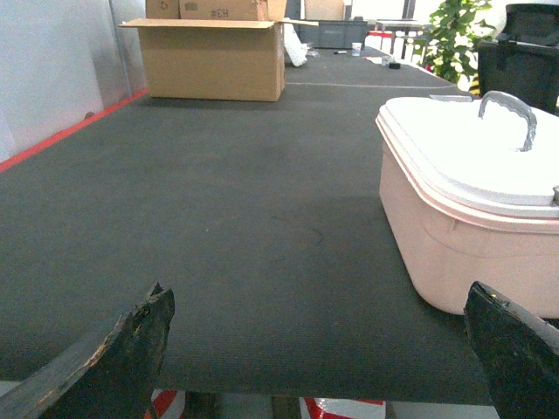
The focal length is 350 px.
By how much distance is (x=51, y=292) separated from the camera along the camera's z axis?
0.41m

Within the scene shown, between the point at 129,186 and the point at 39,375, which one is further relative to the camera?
the point at 129,186

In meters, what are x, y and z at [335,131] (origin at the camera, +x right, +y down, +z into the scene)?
(0.133, -0.229, 0.938)

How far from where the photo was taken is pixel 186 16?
1114mm

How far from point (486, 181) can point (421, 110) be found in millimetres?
231

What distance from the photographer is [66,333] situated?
365 mm

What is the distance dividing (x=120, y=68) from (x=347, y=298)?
46.37 inches

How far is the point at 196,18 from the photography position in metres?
1.11

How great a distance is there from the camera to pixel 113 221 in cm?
54.2

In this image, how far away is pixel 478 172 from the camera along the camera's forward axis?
307mm

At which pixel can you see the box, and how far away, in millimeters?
[472,236], 299 millimeters

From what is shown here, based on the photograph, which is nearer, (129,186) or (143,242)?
(143,242)

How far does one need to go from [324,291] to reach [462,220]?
0.18 meters

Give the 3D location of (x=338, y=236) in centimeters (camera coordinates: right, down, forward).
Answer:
(7.6, 2.8, 51.0)

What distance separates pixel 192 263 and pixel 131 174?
0.33m

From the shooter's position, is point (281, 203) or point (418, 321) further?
point (281, 203)

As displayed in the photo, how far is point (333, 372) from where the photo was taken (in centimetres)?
34.4

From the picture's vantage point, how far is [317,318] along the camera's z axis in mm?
381
